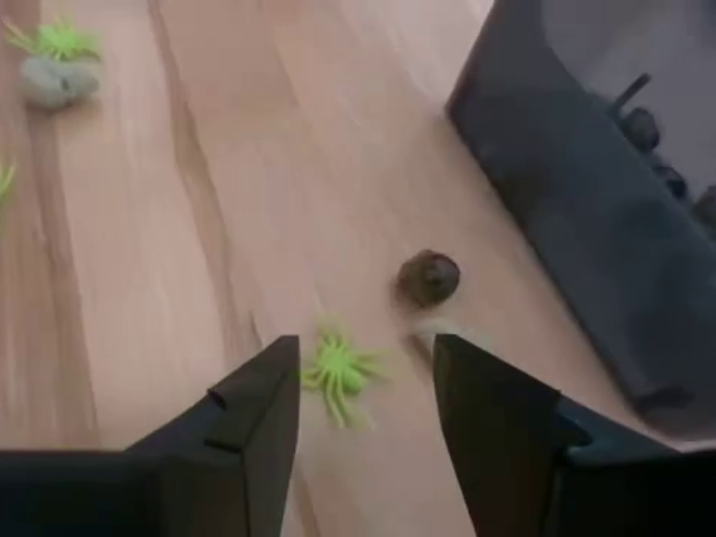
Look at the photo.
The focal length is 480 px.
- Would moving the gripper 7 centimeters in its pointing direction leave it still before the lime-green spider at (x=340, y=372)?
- No.
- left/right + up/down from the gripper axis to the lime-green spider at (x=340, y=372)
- 0.3 centimeters to the left, 2.5 centimeters down.
